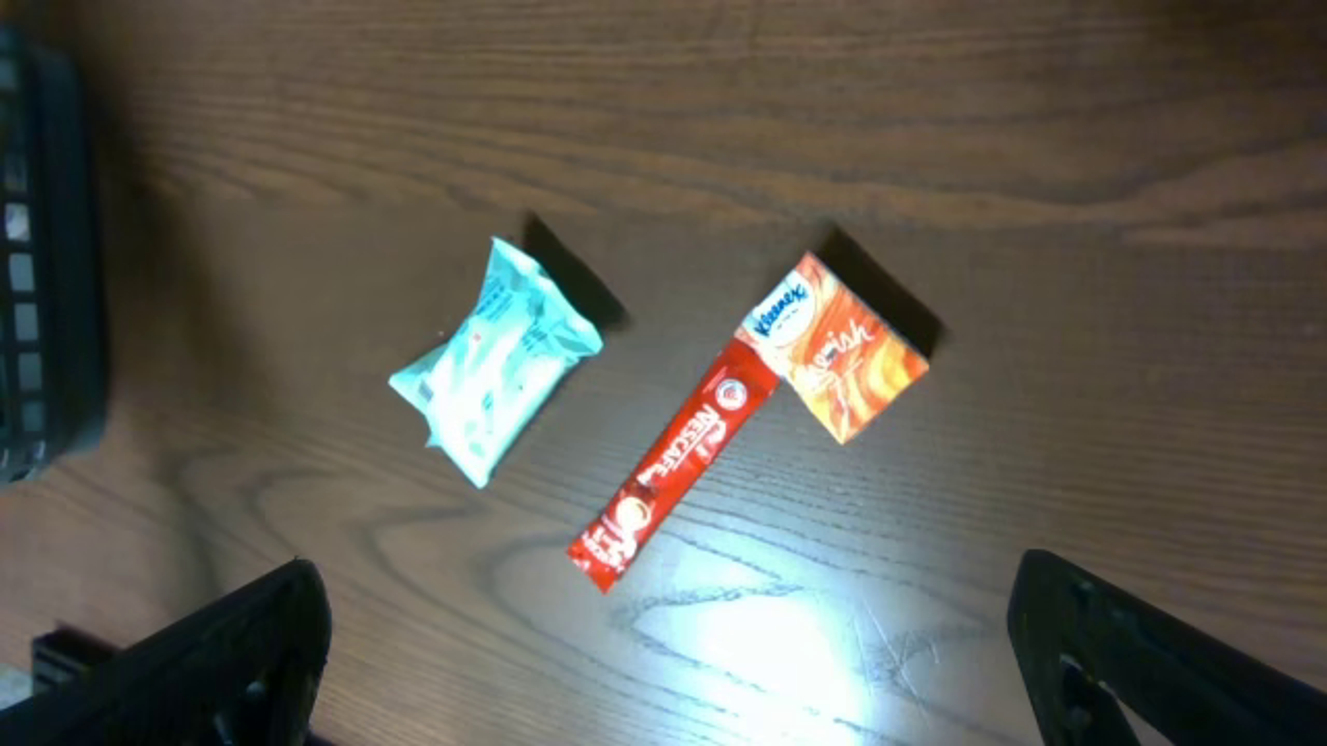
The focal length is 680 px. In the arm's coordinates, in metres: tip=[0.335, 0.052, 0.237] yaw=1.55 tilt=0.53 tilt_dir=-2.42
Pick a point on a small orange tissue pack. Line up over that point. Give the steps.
Small orange tissue pack: pixel (826, 342)
Where the gripper would land: (840, 429)
Error right in the image: about -0.006 m
Error up in the image: about 0.038 m
Image right, in the arm's axes = (cos(yaw), sin(yaw)) = (cos(1.55), sin(1.55)) = (0.021, 1.000)
Image up, in the arm's axes = (-sin(yaw), cos(yaw)) = (-1.000, 0.021)
Move = error right * image right + error up * image up = -0.006 * (0.021, 1.000) + 0.038 * (-1.000, 0.021) = (-0.038, -0.005) m
Target = tip + move = (0.335, 0.052) + (-0.038, -0.005) = (0.297, 0.047) m
Distance to move = sqrt((-0.038)^2 + (-0.005)^2) = 0.038 m
Already lined up (within 0.02 m)? 0.038 >= 0.02, so no
